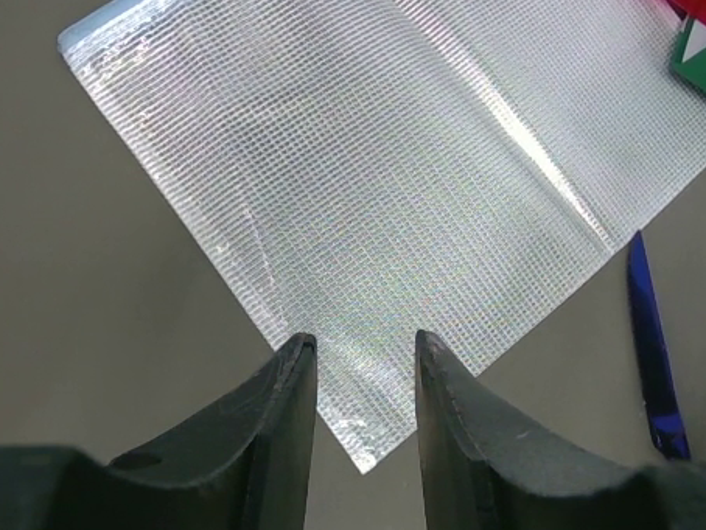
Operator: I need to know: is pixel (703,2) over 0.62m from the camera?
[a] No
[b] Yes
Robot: a
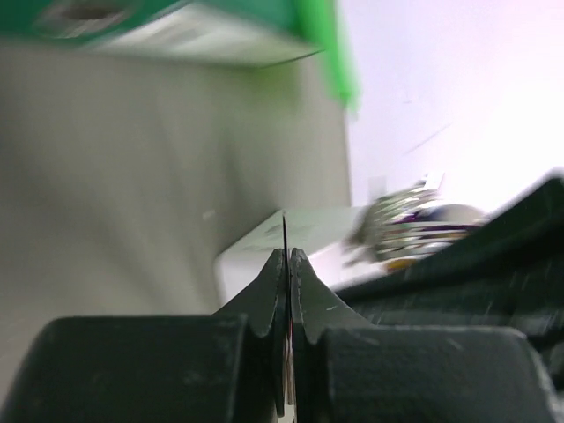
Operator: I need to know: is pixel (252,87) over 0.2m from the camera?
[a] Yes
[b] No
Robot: a
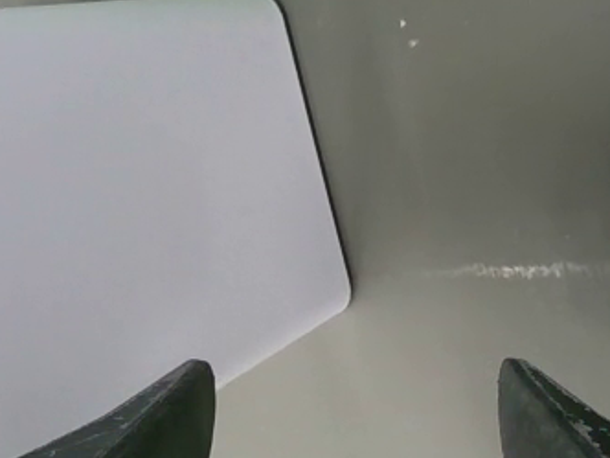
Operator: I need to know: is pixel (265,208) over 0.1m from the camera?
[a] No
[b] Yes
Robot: b
